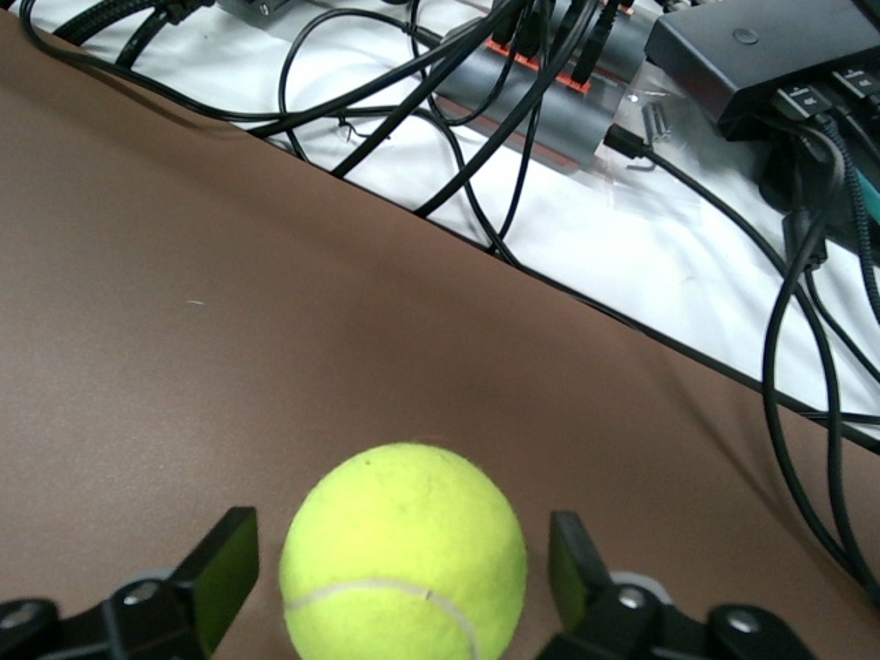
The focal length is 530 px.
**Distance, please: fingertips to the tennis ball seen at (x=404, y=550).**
About 4.0 cm from the tennis ball seen at (x=404, y=550).

